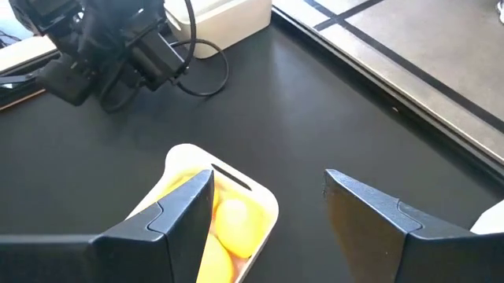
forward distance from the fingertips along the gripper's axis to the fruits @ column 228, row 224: 12 cm
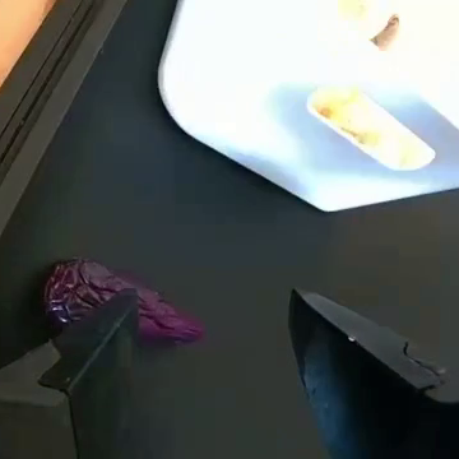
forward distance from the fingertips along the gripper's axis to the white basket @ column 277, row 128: 7 cm
